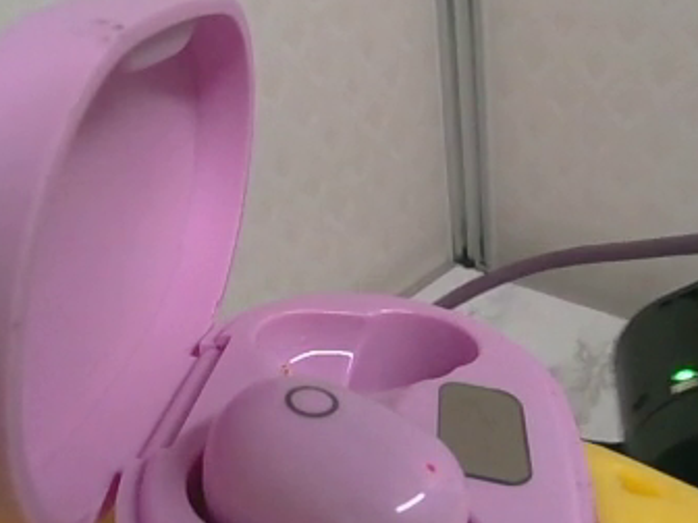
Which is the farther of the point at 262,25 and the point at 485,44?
the point at 485,44

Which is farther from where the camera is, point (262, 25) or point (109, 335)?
point (262, 25)

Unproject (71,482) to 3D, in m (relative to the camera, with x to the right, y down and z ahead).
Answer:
(-0.022, 0.018, 0.065)

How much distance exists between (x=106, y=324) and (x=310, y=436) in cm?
2.9

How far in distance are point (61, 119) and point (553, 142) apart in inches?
32.82

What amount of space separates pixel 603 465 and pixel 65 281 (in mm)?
52

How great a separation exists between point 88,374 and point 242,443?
0.84 inches

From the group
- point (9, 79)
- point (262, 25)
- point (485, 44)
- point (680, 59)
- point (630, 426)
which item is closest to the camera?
point (9, 79)

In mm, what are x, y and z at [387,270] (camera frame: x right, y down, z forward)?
(42, 10, 882)

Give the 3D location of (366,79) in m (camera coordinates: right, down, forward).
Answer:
(0.017, -0.174, 0.774)

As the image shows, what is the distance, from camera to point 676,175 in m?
0.760

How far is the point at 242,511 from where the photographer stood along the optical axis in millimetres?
59

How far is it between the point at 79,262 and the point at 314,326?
34 millimetres

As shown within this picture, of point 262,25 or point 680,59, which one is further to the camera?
point 680,59

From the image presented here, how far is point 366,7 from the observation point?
0.747 metres

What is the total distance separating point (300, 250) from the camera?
77.0 centimetres

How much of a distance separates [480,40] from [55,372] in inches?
32.47

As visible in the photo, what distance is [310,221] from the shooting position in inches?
30.29

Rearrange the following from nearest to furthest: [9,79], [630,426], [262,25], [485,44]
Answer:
[9,79]
[630,426]
[262,25]
[485,44]

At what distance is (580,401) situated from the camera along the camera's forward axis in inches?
26.91

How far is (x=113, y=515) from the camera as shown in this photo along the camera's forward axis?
6.9 centimetres

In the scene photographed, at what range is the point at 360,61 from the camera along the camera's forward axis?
76.2 cm

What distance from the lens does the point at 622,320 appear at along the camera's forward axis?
78.3 cm
